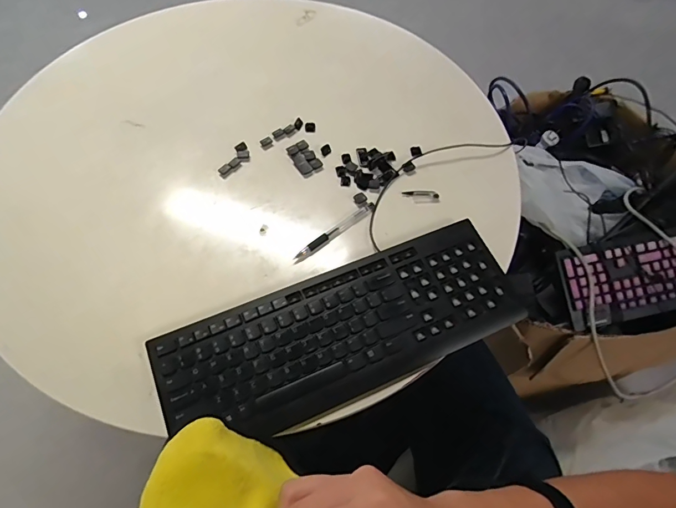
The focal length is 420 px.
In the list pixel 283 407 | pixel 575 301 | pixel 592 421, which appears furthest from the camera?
pixel 592 421

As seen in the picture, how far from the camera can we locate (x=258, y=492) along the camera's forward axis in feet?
1.05

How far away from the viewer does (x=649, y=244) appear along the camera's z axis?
30.57 inches

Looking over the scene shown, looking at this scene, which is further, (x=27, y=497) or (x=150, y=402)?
(x=27, y=497)

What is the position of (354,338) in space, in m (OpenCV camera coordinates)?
(0.018, 0.094, 0.476)

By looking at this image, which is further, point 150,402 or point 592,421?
point 592,421

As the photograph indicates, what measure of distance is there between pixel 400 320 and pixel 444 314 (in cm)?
5.4

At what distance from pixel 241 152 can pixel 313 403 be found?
36.6 cm

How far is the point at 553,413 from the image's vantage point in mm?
1057

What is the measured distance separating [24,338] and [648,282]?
967mm

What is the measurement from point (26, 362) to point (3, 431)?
934 millimetres

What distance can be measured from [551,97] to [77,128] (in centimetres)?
103.9

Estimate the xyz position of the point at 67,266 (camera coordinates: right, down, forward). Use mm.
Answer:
(-332, 15, 519)

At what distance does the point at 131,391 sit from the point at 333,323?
23.0 centimetres

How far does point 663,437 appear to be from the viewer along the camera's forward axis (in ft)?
2.65

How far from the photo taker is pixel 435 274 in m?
0.52

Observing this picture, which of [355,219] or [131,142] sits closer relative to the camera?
[355,219]

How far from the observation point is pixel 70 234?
0.54 metres

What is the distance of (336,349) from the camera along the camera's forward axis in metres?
0.47

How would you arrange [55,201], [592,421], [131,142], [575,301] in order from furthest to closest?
[592,421], [575,301], [131,142], [55,201]

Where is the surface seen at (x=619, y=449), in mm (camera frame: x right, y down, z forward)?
(573, 397, 861)

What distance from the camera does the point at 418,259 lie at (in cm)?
53.0

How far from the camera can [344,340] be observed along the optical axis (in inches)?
18.65
